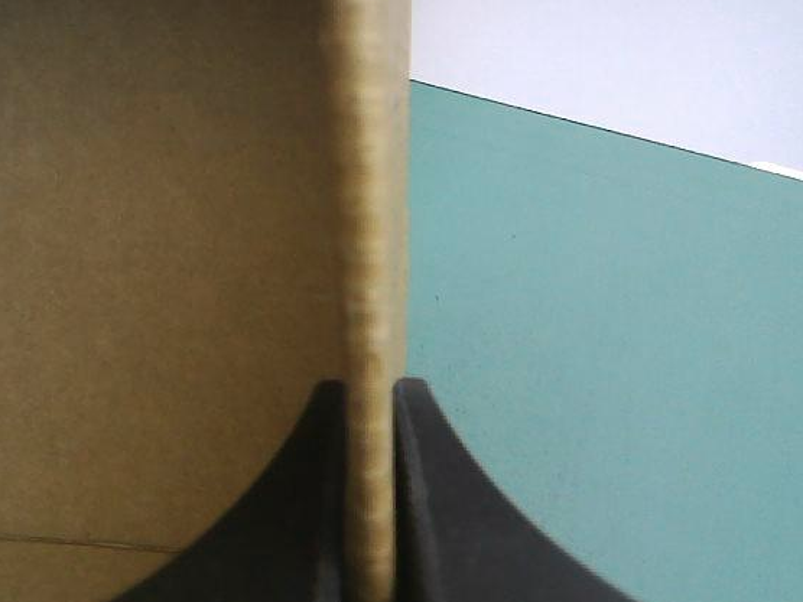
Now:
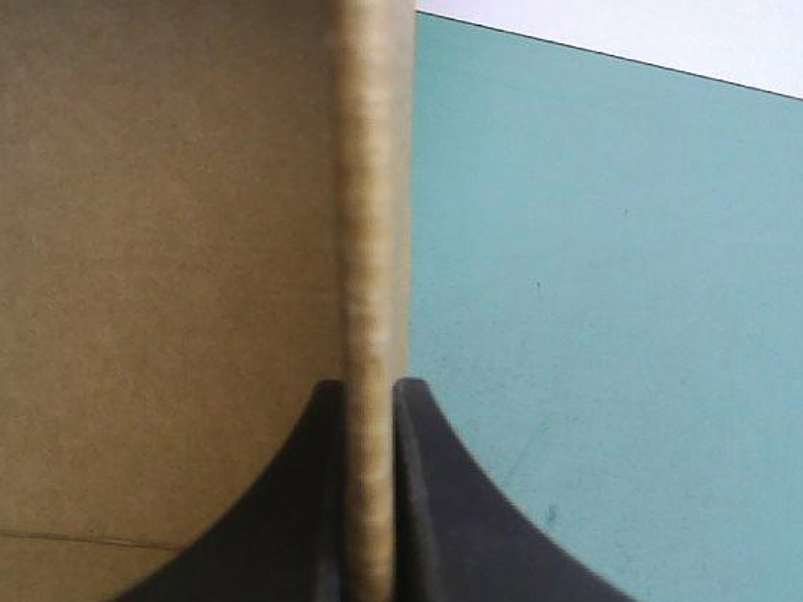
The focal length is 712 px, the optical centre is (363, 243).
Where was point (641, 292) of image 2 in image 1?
[522, 304]
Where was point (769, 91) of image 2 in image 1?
[634, 136]
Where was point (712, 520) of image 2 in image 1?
[576, 497]
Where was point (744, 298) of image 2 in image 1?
[608, 309]
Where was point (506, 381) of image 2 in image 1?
hidden
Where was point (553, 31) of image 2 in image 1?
[453, 80]
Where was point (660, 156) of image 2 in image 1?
[541, 189]
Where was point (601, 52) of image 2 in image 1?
[494, 99]
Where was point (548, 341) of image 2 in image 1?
[441, 346]
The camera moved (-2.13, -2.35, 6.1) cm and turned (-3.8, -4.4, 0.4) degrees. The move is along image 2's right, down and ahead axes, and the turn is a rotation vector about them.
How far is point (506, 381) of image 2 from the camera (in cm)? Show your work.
In image 1: hidden, so can't triangulate
Depth by eye ≈ 45.9 cm
